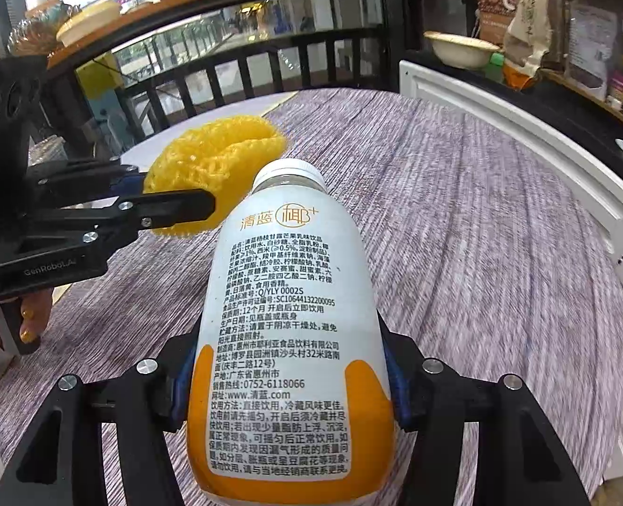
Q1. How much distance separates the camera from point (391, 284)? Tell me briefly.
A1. 20.9 cm.

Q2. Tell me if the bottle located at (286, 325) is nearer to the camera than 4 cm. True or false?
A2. false

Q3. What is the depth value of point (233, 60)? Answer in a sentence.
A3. Its depth is about 101.8 cm.

